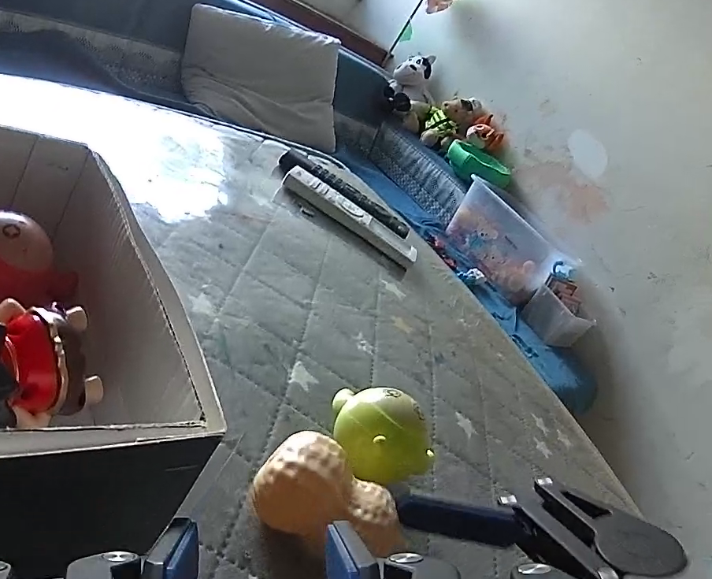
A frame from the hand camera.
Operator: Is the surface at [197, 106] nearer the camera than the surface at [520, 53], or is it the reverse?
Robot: The surface at [197, 106]
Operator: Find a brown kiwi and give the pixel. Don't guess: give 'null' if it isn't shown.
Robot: null
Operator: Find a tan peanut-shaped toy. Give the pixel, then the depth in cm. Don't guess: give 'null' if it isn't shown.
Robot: [324, 488], 23cm
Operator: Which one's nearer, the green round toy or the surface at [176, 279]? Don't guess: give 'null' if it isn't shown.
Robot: The green round toy
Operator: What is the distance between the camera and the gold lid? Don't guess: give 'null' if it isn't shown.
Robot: null
